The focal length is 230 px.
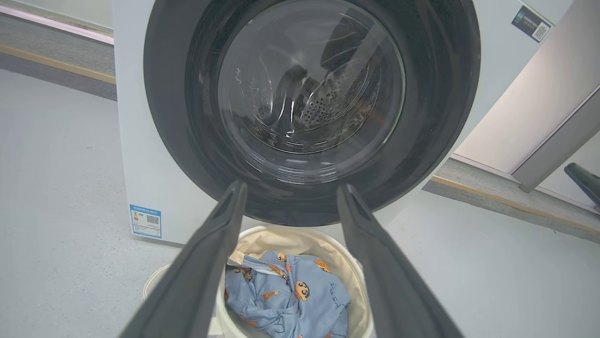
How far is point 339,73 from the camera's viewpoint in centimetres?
37.1

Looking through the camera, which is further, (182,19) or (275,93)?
(275,93)

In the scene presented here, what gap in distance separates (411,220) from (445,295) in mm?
327

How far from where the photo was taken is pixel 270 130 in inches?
17.07

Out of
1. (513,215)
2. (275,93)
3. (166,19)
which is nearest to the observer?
(166,19)

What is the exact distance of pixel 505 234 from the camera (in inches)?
47.29

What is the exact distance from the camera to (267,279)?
0.428m

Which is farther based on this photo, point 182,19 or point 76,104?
point 76,104

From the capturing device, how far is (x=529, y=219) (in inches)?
53.78

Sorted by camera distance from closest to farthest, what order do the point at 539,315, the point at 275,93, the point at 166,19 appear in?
the point at 166,19, the point at 275,93, the point at 539,315

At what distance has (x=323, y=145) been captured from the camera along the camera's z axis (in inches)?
17.97

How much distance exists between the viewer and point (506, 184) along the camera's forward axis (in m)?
1.429

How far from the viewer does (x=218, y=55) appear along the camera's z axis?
0.322 metres

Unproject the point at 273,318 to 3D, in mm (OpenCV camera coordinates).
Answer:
(-39, 238, 352)

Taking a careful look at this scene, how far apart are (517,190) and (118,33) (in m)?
2.032

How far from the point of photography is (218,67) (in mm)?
336

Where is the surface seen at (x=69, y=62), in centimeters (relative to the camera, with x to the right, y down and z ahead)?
(-100.5, -44.8, 96.1)

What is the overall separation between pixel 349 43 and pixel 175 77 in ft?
0.827

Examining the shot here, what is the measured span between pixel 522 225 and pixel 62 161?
2239mm

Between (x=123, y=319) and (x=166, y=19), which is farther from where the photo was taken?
(x=123, y=319)

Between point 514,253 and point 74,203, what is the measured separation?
1.797 meters

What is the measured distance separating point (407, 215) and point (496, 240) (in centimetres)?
53.2

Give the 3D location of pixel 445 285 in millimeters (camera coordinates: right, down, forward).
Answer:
(527, 437, 808)
